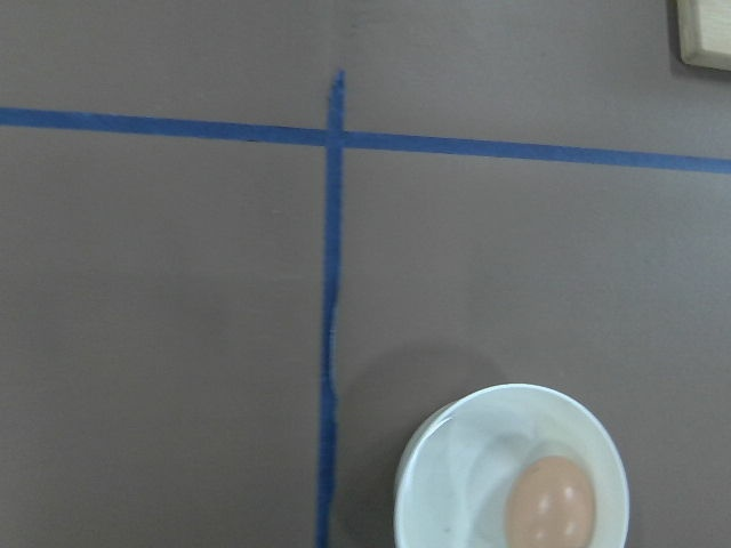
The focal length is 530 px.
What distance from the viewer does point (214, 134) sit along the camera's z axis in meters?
0.293

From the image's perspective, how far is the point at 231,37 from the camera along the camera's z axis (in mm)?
302

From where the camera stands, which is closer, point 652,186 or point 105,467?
point 105,467

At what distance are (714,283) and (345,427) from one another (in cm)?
26.0

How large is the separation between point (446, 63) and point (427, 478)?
0.801 feet

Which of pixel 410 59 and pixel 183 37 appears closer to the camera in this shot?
pixel 183 37

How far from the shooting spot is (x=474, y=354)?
310 millimetres

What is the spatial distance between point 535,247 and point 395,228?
88mm

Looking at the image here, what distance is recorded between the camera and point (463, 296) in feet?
1.026

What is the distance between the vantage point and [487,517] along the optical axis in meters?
0.293

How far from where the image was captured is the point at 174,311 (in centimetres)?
28.0

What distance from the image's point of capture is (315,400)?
11.41 inches

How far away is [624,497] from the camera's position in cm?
28.3

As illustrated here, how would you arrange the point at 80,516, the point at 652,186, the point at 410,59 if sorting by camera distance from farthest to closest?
the point at 652,186
the point at 410,59
the point at 80,516

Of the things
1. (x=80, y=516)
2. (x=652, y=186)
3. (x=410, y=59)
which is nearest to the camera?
(x=80, y=516)

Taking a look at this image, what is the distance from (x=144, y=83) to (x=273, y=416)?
19.4 cm

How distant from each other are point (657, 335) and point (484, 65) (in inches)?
7.94

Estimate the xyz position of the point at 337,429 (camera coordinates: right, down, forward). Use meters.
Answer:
(-0.016, 0.084, 0.290)

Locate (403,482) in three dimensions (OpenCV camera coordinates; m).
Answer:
(0.019, 0.105, 0.272)

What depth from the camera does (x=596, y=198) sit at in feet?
1.106

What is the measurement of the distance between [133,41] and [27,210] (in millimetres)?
107

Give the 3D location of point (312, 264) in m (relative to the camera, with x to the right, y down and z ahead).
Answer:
(-0.030, -0.007, 0.297)
